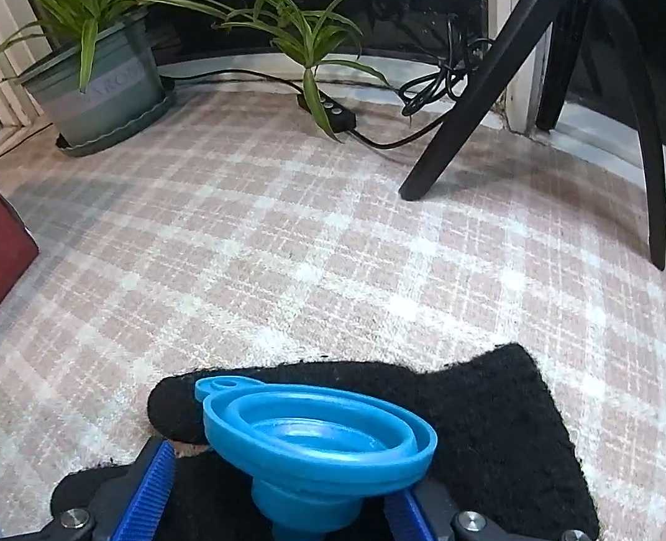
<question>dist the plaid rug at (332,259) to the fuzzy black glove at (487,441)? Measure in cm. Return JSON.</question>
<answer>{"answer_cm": 11.3}</answer>
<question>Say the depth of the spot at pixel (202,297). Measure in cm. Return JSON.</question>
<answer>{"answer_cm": 18.1}</answer>
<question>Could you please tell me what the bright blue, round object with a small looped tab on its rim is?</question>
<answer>It is a funnel.</answer>
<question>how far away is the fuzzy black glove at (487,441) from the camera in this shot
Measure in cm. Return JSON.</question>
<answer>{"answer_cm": 10.5}</answer>
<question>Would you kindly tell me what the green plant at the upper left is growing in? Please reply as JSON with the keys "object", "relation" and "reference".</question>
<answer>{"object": "green plant", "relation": "in", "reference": "grey-green pot"}</answer>
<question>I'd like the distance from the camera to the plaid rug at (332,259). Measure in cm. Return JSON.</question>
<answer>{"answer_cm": 19.0}</answer>
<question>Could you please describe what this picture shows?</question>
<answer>A gripper with blue-lined jaws is at a blue funnel above a fuzzy black fabric item on a plaid carpet, with a potted plant, a power strip with cables and black stand legs in the background.</answer>
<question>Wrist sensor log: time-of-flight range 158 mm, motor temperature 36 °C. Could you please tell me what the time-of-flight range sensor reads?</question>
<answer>158 mm</answer>
